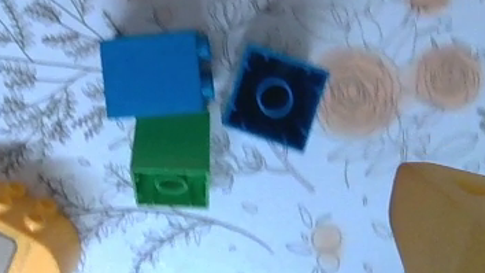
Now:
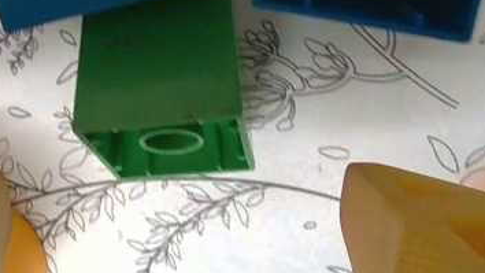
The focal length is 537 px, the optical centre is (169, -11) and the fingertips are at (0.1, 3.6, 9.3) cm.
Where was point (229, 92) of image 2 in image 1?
[204, 163]
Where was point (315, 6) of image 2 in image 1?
[247, 129]
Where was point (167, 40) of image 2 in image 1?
[178, 134]
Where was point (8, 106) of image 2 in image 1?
[79, 158]
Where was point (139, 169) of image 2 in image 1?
[149, 200]
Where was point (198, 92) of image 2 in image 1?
[189, 161]
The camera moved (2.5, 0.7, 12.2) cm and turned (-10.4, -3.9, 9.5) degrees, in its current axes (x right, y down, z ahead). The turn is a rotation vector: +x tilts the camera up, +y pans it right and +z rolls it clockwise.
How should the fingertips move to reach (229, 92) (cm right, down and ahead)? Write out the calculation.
Match in image 1: (204, 163)
Lens distortion: small
Without the rotation = (204, 163) rotated by (10.4, 3.9, -9.5) degrees = (258, 51)
Shift in y = 51 − 92 = -41 px
Pixels from centre = 51 − (-11) = 62 px
Depth = (focal length × move down − pixels from centre × move ahead) / shift = (537 × 0.7 − 62 × 12.2) / (-41) = (375.9 − 756.4) / (-41) = -380.5 / (-41) = 9.3 cm
Right of the camera = (x − centre x) × depth / focal length = (229 − 169) × 9.3 / 537 = 1.0 cm
Down from the camera = (y − centre y) × depth / focal length = (92 − (-11)) × 9.3 / 537 = 1.8 cm
Offset = (right, down, depth) − fingertips = (1.0, 1.8, 9.3) − (0.1, 3.6, 9.3) = (0.9, -1.8, 0.0) cm
Between the fingers? maybe
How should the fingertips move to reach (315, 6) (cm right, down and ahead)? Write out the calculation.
Match in image 1: (247, 129)
Lens distortion: small, but the parallax is too slight for a reliable depth
Estimated depth ≈ 7.8 cm
Right of the camera = (x − centre x) × depth / focal length = (315 − 169) × 7.8 / 537 = 2.1 cm
Down from the camera = (y − centre y) × depth / focal length = (6 − (-11)) × 7.8 / 537 = 0.2 cm
Offset = (right, down, depth) − fingertips = (2.1, 0.2, 7.8) − (0.1, 3.6, 9.3) = (2.0, -3.4, -1.5) cm
Between the fingers? no
